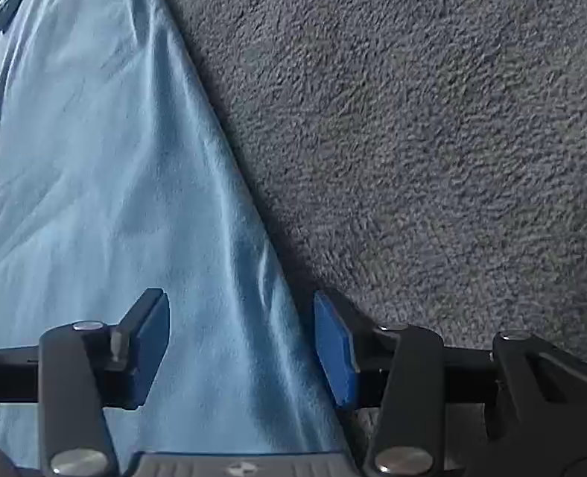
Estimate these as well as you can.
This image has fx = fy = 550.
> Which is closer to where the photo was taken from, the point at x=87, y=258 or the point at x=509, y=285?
Should be the point at x=509, y=285.
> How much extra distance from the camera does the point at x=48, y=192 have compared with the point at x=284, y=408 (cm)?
Estimated 8.5 centimetres.
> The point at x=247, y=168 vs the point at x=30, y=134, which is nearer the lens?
Should be the point at x=247, y=168.
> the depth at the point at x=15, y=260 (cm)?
I'd say 27.0 centimetres.
